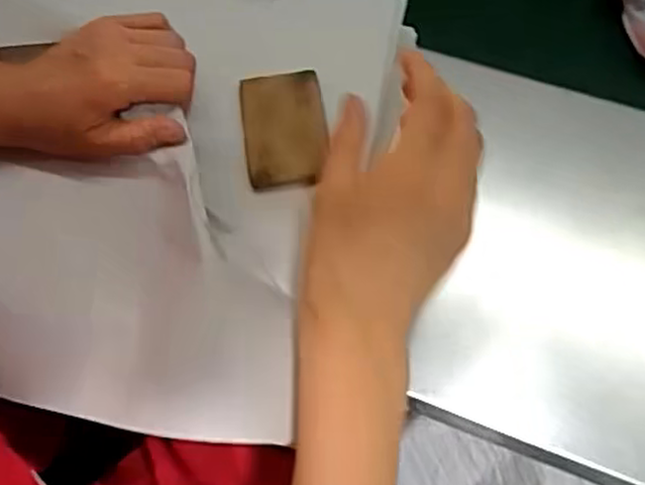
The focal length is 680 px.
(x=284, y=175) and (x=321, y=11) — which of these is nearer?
(x=284, y=175)

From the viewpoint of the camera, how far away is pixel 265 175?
1.313ft

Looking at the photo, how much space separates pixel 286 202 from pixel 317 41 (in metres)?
0.15

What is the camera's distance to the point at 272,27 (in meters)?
0.49

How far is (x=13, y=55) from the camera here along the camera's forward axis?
0.39 meters

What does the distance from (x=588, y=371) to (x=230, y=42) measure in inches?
40.57

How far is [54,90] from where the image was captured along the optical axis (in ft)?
1.18

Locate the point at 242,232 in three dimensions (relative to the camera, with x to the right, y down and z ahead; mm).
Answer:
(-46, -7, 389)

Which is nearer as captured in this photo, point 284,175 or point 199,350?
point 199,350

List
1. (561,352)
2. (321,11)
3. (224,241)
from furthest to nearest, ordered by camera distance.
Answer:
(561,352), (321,11), (224,241)

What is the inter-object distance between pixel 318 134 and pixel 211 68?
0.480 feet

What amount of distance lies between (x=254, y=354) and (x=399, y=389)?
7.6cm

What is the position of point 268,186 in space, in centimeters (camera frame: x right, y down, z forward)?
(-3.3, -3.5, 40.5)

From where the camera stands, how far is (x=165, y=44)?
38.1 cm

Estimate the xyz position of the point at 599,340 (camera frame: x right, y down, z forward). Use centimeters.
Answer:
(49.1, 16.4, 128.6)

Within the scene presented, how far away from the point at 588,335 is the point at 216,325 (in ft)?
3.59

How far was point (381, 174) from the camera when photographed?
30.7 centimetres

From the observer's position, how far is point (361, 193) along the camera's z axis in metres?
0.31

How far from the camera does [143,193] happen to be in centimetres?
37.8

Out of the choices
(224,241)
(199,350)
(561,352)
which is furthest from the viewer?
(561,352)

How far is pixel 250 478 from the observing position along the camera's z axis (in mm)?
491

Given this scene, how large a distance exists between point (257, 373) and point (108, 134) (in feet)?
0.51
